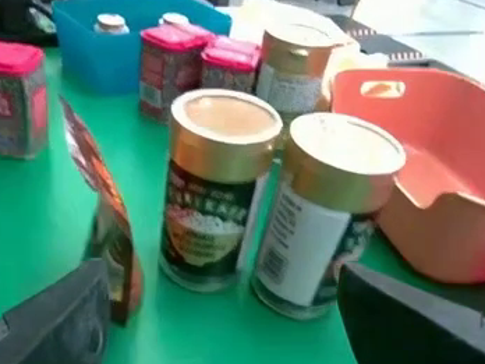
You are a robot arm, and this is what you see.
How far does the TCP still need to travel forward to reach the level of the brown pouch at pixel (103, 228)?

119 mm

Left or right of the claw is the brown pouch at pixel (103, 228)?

Left

